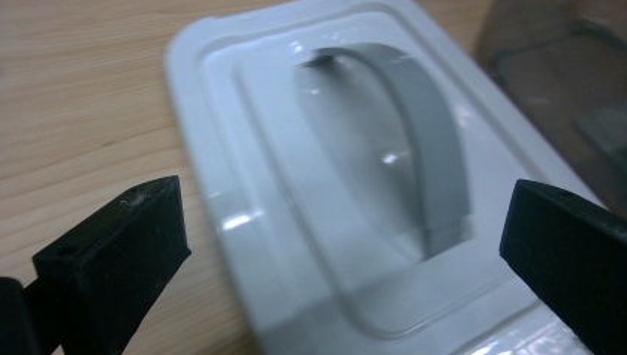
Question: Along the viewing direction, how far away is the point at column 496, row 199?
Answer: In this image, the depth of the point at column 496, row 199 is roughly 16.5 centimetres.

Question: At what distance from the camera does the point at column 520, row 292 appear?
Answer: The range from the camera to the point at column 520, row 292 is 14.3 centimetres.

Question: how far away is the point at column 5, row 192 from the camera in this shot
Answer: The z-distance from the camera to the point at column 5, row 192 is 15.3 centimetres.

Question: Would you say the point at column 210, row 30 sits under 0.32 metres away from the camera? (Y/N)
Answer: Y

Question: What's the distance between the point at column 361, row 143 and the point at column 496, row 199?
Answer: The point at column 361, row 143 and the point at column 496, row 199 are 7.5 centimetres apart.

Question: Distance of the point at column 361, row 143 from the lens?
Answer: In this image, the depth of the point at column 361, row 143 is roughly 17.8 centimetres.

